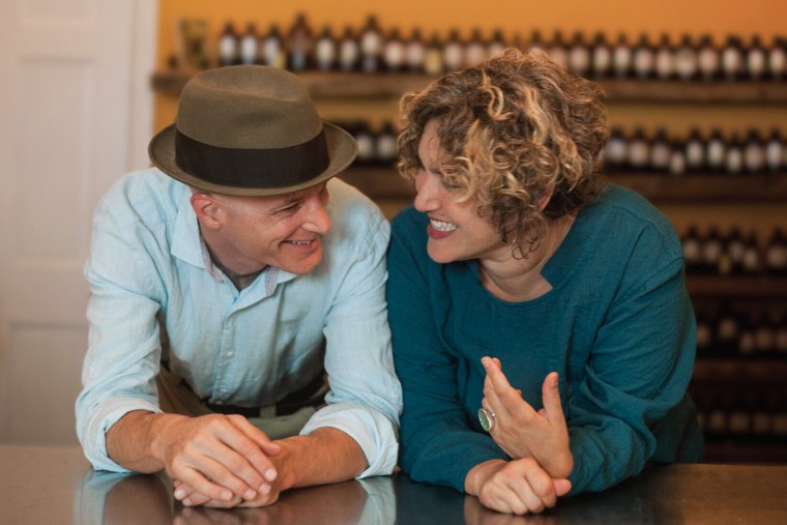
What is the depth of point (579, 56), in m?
4.234
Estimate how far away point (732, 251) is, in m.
4.344
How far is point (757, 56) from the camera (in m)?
4.227
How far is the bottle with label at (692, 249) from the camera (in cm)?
432.8
